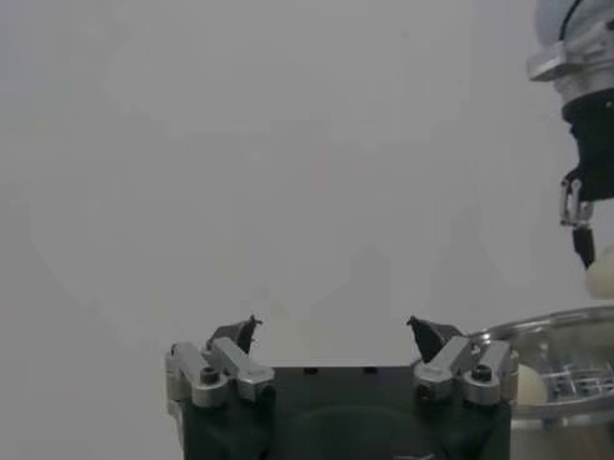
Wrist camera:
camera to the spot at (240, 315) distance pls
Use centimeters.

67.3 centimeters

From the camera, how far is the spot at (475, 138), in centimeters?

74.4 centimeters

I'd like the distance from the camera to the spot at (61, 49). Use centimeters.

66.9 centimeters

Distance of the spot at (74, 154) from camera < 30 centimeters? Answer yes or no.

no

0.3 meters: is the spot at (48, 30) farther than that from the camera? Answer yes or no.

yes

